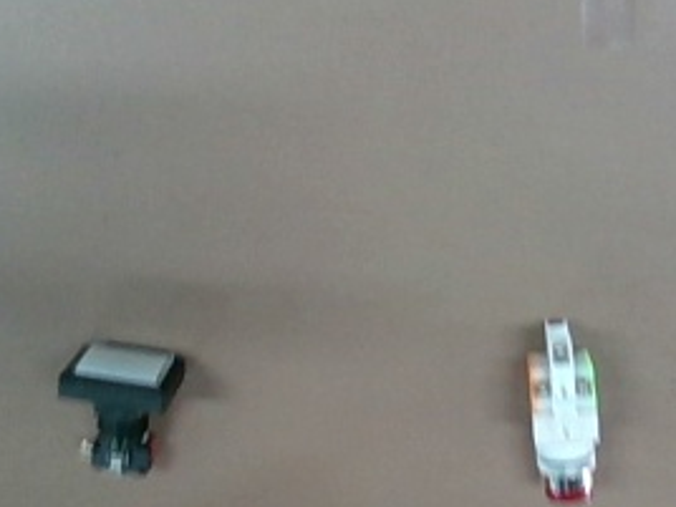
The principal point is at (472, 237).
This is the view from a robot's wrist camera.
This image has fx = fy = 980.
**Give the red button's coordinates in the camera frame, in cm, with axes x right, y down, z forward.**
(4.2, 8.2, 44.4)

